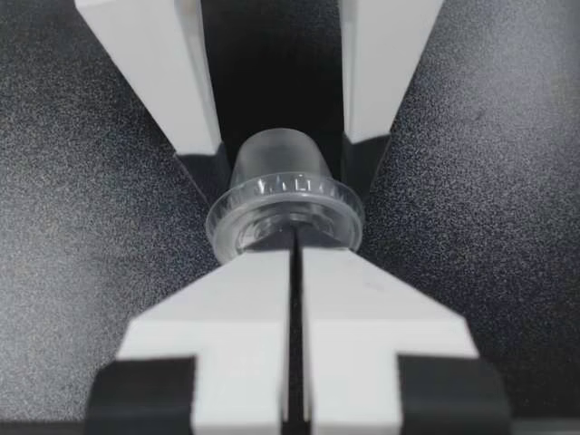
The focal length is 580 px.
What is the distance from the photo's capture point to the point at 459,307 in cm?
18.1

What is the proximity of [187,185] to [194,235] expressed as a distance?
0.70 inches

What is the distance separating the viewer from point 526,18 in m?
0.213

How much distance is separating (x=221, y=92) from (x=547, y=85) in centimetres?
11.6

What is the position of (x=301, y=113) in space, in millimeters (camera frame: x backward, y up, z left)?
(-200, 39, -5)

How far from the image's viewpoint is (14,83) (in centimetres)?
20.6

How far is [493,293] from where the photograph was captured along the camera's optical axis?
0.182 meters

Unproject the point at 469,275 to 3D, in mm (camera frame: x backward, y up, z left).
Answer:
(-184, -16, -58)

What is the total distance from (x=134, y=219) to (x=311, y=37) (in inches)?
3.59

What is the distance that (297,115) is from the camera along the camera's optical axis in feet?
0.657

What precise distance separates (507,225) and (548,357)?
1.70 inches

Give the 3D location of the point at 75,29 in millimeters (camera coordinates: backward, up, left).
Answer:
(-212, 72, 78)

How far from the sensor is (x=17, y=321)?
0.184m

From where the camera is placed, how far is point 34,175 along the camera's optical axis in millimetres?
198

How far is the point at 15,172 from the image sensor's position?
198 millimetres

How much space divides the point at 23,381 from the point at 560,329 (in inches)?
6.61

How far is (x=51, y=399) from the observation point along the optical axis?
0.178m

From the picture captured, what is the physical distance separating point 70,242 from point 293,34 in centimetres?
10.8
